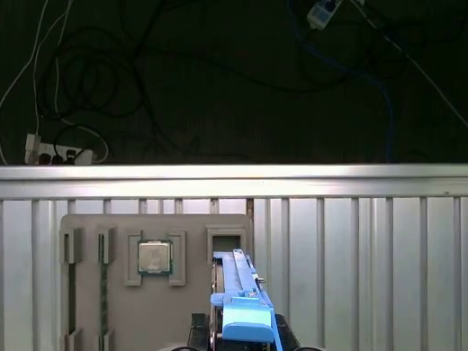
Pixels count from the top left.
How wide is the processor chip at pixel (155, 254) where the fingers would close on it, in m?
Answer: That'd be about 0.034 meters.
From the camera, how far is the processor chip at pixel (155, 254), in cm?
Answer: It's 37.7 centimeters away.
